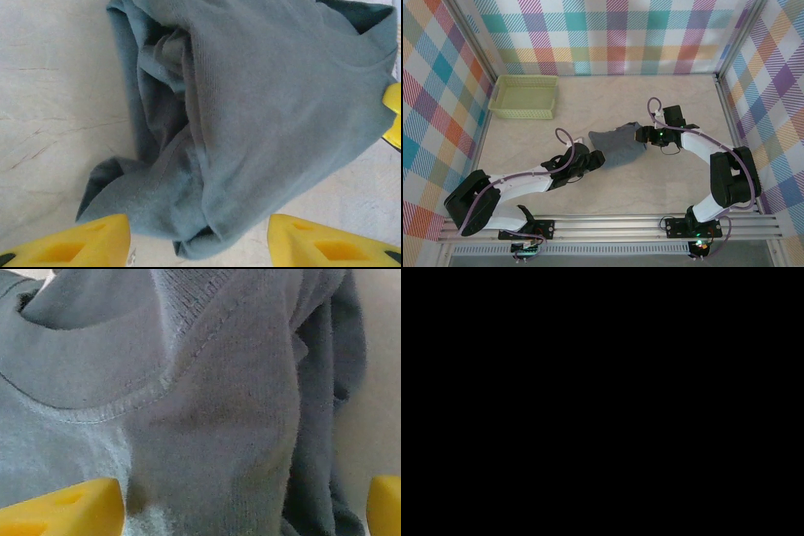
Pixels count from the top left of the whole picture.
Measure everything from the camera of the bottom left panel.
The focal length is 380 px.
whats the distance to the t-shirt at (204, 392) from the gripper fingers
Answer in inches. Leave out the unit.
1.2
